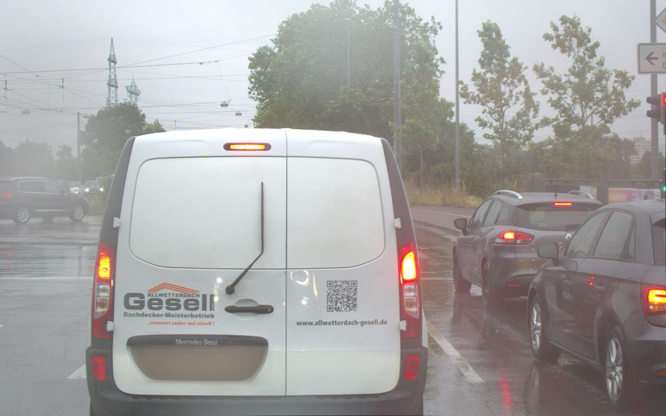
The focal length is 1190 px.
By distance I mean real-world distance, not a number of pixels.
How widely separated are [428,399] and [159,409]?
1.31 m

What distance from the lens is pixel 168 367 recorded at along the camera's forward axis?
573 centimetres

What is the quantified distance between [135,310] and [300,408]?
0.93m

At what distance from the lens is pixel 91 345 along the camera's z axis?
5.75m

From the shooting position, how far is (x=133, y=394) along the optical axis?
576 cm

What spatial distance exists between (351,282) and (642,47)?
18554mm

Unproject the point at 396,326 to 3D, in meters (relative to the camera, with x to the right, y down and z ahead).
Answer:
(0.32, 0.60, 5.82)

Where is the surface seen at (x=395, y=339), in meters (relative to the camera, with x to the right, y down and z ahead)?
(0.32, 0.67, 5.85)

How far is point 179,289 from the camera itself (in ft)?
19.0

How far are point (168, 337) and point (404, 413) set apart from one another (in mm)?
1209

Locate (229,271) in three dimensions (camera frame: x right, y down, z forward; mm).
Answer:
(-492, 327, 5779)

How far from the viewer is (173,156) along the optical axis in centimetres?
584

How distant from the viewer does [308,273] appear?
5764 mm

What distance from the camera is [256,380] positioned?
5743mm

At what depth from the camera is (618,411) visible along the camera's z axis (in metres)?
7.45

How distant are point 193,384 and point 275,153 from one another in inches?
46.6

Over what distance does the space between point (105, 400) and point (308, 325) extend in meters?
1.04

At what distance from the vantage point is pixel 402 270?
5834 mm
